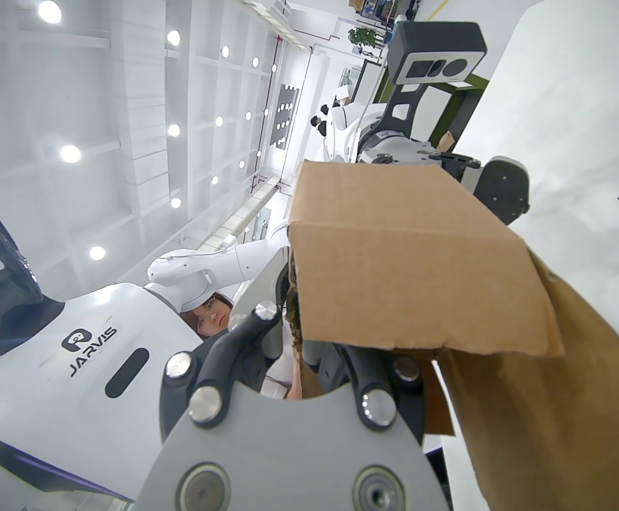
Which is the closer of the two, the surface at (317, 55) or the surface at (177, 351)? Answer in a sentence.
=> Of the two, the surface at (317, 55) and the surface at (177, 351), the one nearest the camera is the surface at (177, 351).
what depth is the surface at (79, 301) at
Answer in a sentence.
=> The surface at (79, 301) is at a depth of 35.2 centimetres.
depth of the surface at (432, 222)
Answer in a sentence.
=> From the viewpoint of this photo, the surface at (432, 222) is 7.5 centimetres away.
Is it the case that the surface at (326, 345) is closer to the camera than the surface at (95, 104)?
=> yes
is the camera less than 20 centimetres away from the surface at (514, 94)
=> no
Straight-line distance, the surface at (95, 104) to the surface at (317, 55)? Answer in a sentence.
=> As the crow flies, the surface at (95, 104) to the surface at (317, 55) is 513.3 centimetres.
